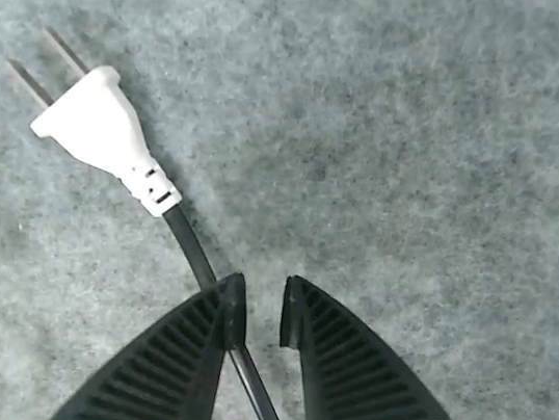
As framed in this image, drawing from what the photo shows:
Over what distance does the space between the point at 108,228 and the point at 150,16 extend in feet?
0.196

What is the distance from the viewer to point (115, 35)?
0.418 feet

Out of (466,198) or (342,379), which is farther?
(466,198)

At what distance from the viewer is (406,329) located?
13.7 cm

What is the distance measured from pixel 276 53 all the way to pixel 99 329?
3.77 inches

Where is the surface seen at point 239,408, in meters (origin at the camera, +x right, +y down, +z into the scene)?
(-0.012, 0.061, 0.145)

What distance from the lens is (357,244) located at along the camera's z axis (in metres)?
0.134

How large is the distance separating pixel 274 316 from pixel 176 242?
3.6 centimetres

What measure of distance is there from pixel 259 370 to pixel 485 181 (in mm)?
86

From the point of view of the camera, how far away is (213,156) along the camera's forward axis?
0.132 m

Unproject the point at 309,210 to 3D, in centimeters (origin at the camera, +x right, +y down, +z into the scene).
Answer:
(0.8, 0.0, 13.3)

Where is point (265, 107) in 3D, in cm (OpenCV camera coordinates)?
(-0.4, -2.8, 12.8)

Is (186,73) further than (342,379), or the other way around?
(186,73)

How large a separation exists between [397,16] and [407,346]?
93 millimetres

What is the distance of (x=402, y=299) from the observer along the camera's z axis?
0.136 meters

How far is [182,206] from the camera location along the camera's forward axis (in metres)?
0.134

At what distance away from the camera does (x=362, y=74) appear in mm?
126

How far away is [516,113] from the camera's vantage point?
0.413 feet

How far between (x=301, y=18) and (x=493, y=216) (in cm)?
7.5

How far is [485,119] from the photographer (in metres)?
0.127

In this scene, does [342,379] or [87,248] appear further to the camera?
[87,248]
